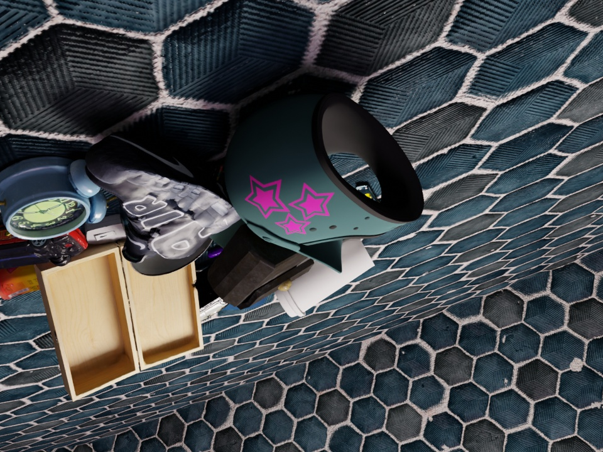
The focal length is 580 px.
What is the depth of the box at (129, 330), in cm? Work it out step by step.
Edge pixels: (50, 331), (197, 292)
Physical size parallel to the image plane: about 25.7 cm
Apparent size = sqrt((197 - 50)^2 + (331 - 292)^2) = 152 px
Depth = focal length * physical size / apparent size = 580 * 25.7 / 152 = 98.1 cm
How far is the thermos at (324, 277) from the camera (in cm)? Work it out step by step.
Edge pixels: (281, 306), (365, 247)
Physical size parallel to the image plane: about 23.2 cm
Apparent size = sqrt((365 - 281)^2 + (306 - 247)^2) = 103 px
Depth = focal length * physical size / apparent size = 580 * 23.2 / 103 = 130.6 cm
